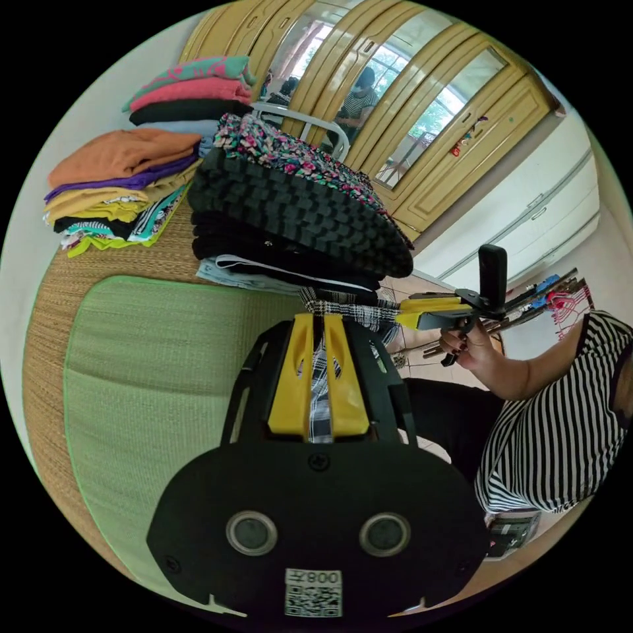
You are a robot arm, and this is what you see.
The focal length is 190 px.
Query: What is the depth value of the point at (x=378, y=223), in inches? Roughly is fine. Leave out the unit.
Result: 9
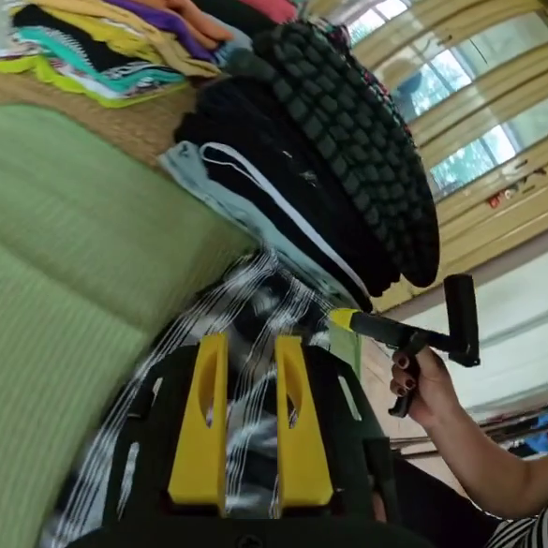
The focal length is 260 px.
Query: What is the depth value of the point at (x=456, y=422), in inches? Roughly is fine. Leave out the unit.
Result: 12
